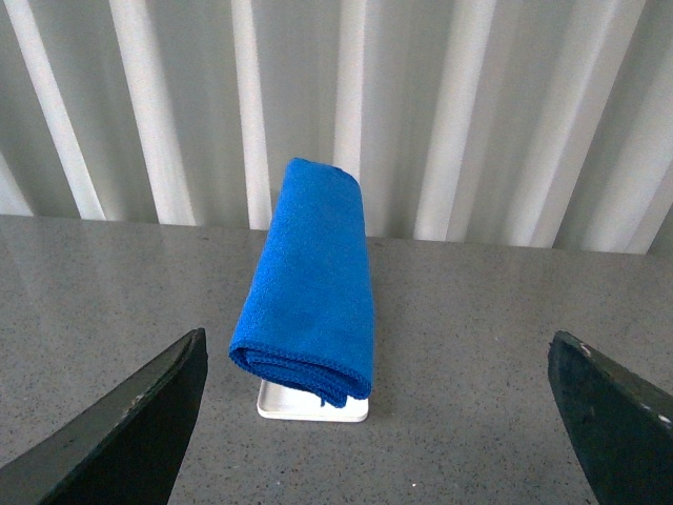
Query: distance from camera to the bright blue towel? Use centimeters.
Result: approx. 31 centimetres
Query: Estimate the bright blue towel's real width, not how big it looks in the image. Use centimeters.
Result: approx. 10 centimetres
